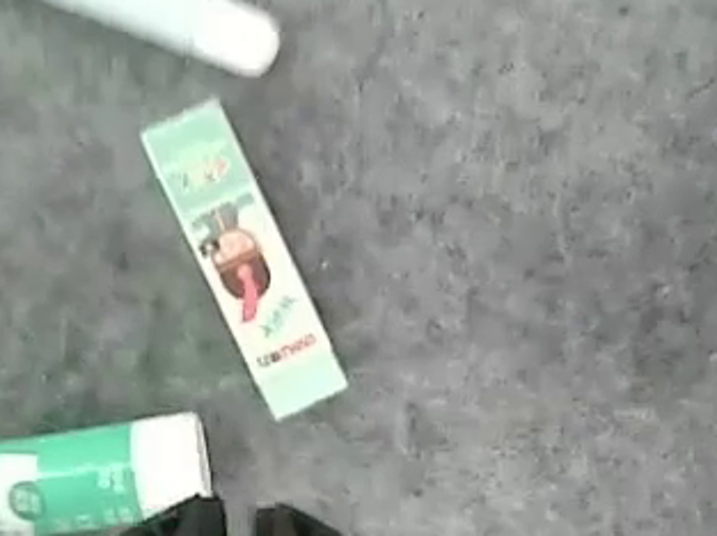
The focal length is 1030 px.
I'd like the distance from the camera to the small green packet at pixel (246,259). 7.8 in
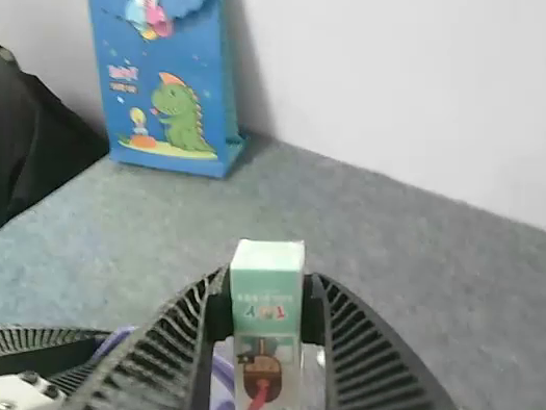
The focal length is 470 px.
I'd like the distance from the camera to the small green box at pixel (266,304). 5.0 in
